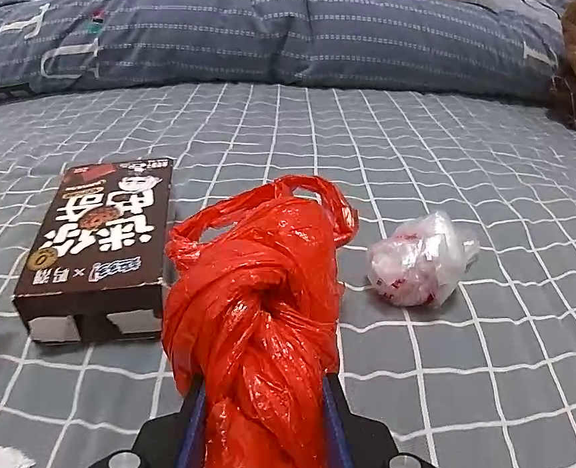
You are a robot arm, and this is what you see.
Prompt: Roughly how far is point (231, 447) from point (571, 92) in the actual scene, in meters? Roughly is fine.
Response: 0.90 meters

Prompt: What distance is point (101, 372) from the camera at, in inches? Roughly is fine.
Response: 8 inches

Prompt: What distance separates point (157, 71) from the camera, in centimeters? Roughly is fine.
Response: 71 centimeters

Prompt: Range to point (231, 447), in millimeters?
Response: 95 millimeters

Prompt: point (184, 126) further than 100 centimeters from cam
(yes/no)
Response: No

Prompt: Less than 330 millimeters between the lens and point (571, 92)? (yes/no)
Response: No

